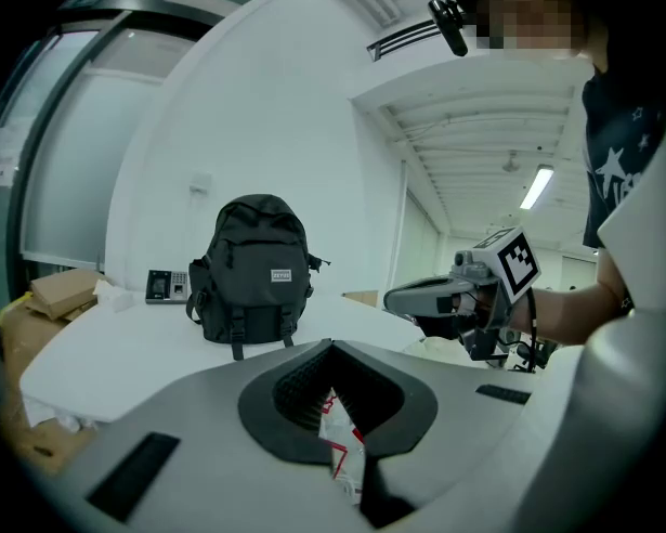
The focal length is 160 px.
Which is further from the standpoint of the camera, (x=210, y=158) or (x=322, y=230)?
(x=322, y=230)

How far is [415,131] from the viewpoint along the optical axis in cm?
150.8

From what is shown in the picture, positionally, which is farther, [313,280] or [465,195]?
[465,195]

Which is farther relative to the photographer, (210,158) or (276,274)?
(210,158)

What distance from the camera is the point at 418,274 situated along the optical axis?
3.515m

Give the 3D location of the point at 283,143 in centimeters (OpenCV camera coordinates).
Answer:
(-28.8, -71.8, 79.4)

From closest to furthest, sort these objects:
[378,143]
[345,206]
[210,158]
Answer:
1. [210,158]
2. [345,206]
3. [378,143]

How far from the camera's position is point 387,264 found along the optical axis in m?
1.942

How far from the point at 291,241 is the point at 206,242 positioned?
49.7cm

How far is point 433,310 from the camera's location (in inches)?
6.46

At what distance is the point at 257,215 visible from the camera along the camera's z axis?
420mm

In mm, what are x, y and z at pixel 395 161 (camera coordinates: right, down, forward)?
(801, -1324, 1789)

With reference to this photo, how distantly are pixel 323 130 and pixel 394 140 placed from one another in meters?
1.087

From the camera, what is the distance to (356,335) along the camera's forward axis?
537 mm

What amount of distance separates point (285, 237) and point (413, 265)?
3.235 m

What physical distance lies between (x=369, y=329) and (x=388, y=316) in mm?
228

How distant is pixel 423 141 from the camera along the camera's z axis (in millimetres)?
1638

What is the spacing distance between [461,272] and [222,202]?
2.911 feet

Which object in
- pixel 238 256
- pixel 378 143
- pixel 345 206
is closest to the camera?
pixel 238 256

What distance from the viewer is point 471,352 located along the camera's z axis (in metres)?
0.158

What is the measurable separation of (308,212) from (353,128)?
93.8 cm

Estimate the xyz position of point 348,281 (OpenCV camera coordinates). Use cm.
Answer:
(13.3, 12.8, 141.6)

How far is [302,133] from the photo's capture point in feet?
2.833
